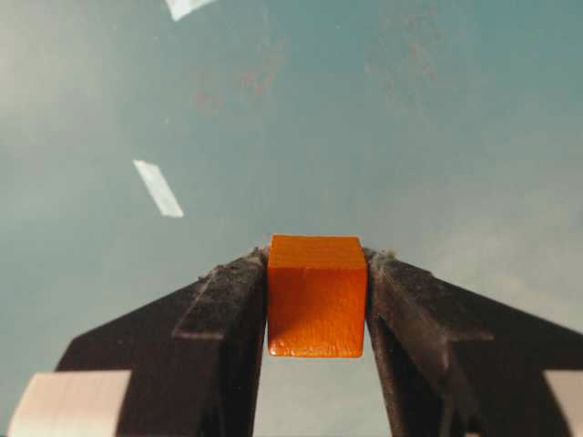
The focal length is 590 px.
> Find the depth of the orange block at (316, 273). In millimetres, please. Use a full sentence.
Seen from the camera, the orange block at (316, 273) lies at a depth of 124 mm.
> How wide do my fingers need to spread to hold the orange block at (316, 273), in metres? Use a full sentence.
The width across the orange block at (316, 273) works out to 0.021 m.
